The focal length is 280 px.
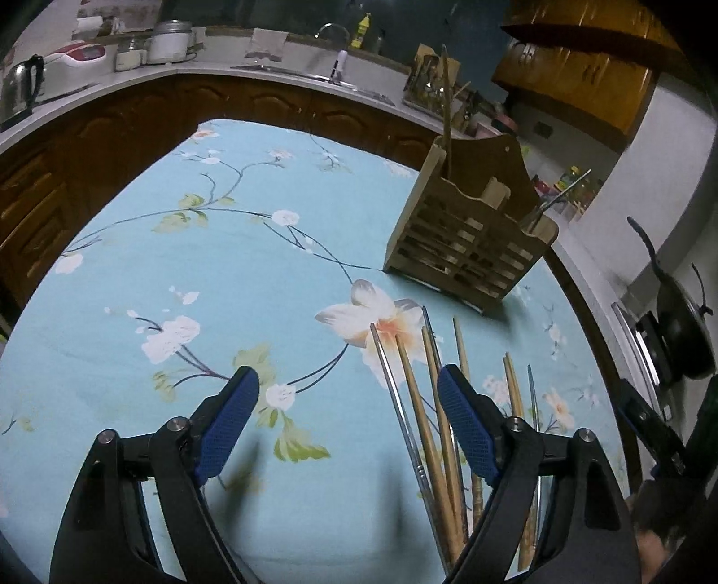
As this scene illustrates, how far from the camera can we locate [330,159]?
44.9cm

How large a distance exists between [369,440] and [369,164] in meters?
0.471

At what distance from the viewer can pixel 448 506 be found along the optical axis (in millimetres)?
143

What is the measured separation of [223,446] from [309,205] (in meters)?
0.297

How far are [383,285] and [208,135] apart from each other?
40.8 centimetres

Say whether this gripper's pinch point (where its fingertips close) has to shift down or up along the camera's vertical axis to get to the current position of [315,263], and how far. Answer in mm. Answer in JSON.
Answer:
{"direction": "up", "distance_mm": 65}

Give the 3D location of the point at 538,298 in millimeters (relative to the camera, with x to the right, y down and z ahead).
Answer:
(323, 5, 383)

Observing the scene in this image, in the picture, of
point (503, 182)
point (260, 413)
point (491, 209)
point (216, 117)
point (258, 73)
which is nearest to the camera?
point (260, 413)

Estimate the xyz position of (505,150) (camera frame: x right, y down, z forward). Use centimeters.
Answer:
(16.9, -15.2, 22.7)

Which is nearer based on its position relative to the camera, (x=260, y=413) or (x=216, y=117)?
(x=260, y=413)

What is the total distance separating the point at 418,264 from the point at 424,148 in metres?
1.131

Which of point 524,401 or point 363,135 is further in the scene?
point 363,135

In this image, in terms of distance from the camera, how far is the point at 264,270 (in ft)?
0.775

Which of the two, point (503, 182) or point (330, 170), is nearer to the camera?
point (503, 182)

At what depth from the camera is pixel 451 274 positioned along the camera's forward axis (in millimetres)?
276

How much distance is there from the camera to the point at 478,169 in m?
0.246

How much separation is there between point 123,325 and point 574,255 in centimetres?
82.7

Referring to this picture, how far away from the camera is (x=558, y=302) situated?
0.411 metres

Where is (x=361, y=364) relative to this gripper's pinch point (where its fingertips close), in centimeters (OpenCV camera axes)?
(1.3, 1.8, 7.7)

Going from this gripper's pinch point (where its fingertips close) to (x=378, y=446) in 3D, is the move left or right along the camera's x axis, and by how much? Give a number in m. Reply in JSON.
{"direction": "right", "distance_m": 0.022}

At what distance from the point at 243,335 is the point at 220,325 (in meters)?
0.020

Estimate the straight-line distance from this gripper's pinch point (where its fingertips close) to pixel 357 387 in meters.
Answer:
0.071

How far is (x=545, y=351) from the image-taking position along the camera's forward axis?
0.976 feet

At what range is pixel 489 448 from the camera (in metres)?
0.065

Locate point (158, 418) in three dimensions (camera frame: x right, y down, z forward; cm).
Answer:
(-11.5, 7.6, 12.9)

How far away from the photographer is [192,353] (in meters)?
0.166

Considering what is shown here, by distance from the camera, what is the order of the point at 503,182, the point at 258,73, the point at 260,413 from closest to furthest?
the point at 260,413
the point at 503,182
the point at 258,73
